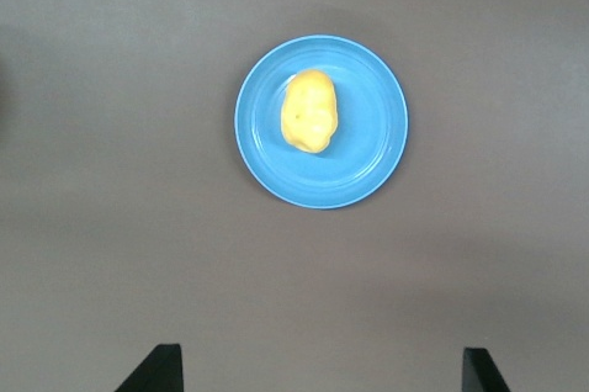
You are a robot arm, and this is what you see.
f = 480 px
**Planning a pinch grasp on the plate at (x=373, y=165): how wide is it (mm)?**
Roughly 200 mm.

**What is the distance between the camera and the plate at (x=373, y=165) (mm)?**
Roughly 568 mm.

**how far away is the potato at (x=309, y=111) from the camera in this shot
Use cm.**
Roughly 51.2 cm.

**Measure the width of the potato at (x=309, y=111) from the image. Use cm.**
Roughly 6.0 cm.

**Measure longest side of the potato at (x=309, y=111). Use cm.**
Roughly 9.0 cm.

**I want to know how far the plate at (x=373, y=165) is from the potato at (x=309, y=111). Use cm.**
Roughly 10.6 cm.

